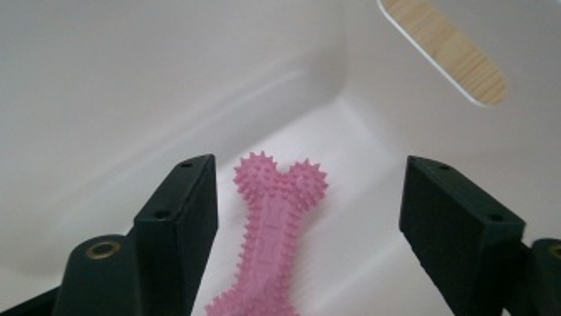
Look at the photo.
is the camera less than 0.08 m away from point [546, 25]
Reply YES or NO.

NO

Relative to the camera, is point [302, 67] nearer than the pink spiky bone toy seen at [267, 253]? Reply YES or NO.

NO

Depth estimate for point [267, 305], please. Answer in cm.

19.7

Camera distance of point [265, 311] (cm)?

19.5

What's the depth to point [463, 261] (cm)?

7.6

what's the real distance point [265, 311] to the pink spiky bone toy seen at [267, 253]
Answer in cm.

3.1

